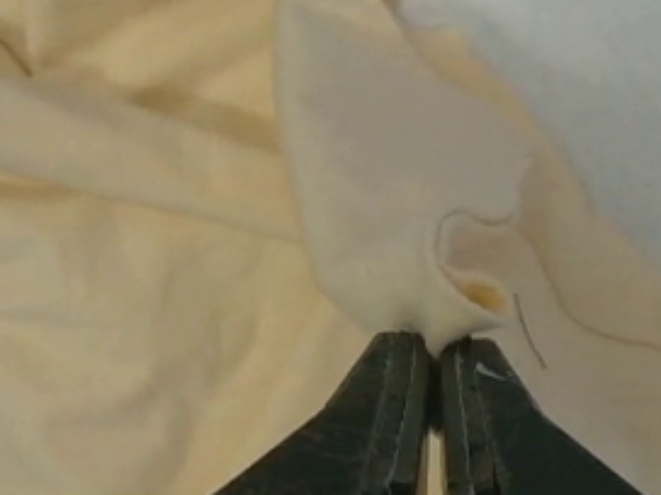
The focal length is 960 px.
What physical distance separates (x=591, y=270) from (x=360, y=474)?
0.272m

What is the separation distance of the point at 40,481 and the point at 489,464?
325mm

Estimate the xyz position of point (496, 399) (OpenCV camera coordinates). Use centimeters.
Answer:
(1.9, 1.7, 10.7)

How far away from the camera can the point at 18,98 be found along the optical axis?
0.317 meters

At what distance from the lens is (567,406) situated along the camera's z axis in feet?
1.136

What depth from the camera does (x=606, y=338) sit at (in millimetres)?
344

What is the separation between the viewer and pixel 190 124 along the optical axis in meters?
0.338

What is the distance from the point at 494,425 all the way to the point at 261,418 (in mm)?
285

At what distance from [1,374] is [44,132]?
10.7 cm

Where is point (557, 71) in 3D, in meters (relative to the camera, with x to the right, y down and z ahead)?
(0.082, -0.064, 0.338)

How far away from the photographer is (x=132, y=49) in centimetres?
35.1

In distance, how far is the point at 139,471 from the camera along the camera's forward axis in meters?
0.384

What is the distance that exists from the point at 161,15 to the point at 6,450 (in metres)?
0.176

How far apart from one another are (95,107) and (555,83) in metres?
0.160

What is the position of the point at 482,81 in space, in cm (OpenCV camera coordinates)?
(5.5, -6.0, 33.8)

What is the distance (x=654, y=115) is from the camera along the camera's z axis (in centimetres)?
33.7

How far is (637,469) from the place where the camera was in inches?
13.94

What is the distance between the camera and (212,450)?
383 millimetres
